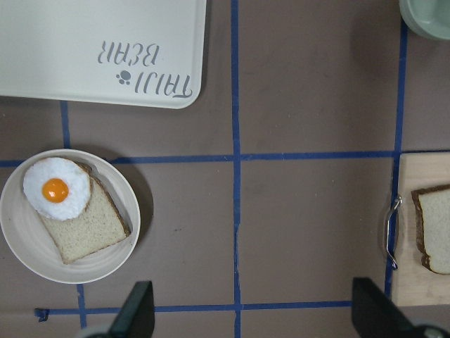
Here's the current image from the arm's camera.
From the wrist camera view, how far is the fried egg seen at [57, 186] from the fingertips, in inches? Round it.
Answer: 15 inches from the fingertips.
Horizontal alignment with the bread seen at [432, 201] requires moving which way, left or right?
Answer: Hmm, right.
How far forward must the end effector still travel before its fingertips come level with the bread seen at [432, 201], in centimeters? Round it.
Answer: Roughly 31 centimeters ahead of the tips.
